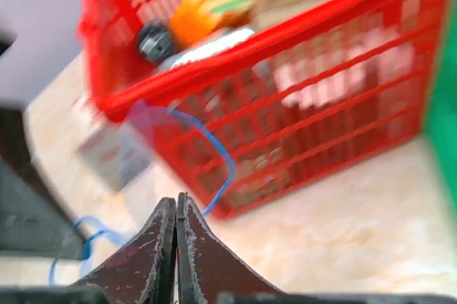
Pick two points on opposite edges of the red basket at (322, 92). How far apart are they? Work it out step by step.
Physical size ≈ 31.4 cm
Edges: (85, 46), (437, 46)
Size in the image = 437 - 85 = 352 px
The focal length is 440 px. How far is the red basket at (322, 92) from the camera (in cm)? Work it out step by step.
Distance from the camera = focal length * physical size / size in the image = 440 * 31.4 / 352 = 39.2 cm
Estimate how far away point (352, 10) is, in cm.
31.5
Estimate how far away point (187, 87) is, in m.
0.329
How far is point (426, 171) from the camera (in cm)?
45.9
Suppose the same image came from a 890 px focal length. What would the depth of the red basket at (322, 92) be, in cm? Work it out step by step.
Distance from the camera = focal length * physical size / size in the image = 890 * 31.4 / 352 = 79.4 cm
